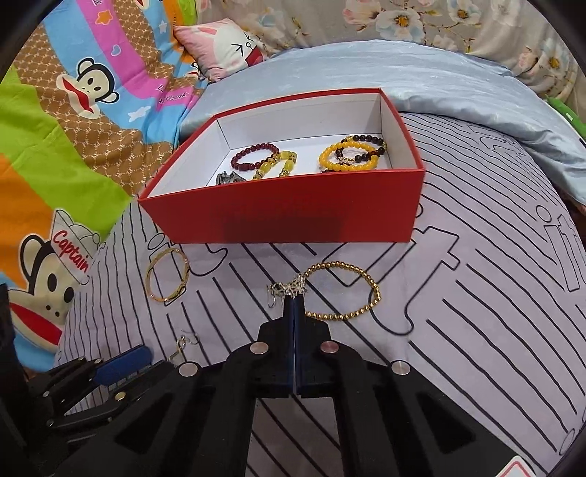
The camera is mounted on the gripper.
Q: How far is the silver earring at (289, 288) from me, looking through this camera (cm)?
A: Around 16.0 cm
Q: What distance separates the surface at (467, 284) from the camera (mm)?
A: Around 125 mm
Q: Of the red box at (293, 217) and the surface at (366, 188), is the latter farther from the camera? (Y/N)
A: N
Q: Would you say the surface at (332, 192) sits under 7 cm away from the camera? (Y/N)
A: N
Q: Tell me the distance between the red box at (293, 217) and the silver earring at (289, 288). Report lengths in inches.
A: Around 2.0 in
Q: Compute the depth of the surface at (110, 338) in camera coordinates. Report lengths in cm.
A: Around 16.7 cm
